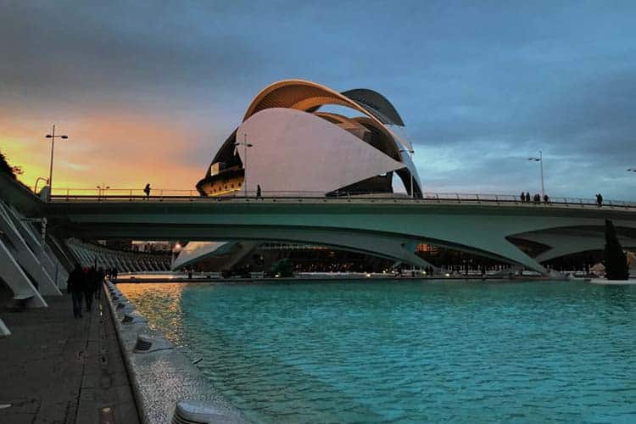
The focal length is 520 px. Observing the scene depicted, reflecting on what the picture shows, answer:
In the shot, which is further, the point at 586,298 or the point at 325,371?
the point at 586,298

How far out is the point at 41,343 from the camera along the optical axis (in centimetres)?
845

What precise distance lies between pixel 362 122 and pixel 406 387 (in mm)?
52908

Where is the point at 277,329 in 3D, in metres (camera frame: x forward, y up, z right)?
(12.00, -2.73, -0.94)

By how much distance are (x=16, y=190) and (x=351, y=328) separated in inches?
783

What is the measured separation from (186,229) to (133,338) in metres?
28.4

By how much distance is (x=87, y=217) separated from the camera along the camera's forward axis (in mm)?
32844

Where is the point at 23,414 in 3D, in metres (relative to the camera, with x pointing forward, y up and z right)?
(4.29, -1.68, -2.45)

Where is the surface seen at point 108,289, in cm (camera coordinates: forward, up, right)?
(2498, -376, -1012)

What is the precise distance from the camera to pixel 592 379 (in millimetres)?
6812

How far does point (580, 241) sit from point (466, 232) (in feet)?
49.7

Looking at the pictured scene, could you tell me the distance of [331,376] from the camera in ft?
23.2

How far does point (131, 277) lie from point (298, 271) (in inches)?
936

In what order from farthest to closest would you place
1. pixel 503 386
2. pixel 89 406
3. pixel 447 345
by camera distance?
1. pixel 447 345
2. pixel 503 386
3. pixel 89 406

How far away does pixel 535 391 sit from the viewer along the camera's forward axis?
6.22 m

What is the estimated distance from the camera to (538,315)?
14648 mm

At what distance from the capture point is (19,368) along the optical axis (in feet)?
20.7

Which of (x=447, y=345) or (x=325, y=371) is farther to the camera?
(x=447, y=345)

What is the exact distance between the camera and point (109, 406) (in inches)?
179

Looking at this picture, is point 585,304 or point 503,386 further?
point 585,304

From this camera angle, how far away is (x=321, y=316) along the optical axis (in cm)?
1474

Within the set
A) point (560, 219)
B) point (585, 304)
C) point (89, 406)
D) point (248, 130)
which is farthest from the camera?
point (248, 130)

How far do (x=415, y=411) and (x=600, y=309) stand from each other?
43.8ft
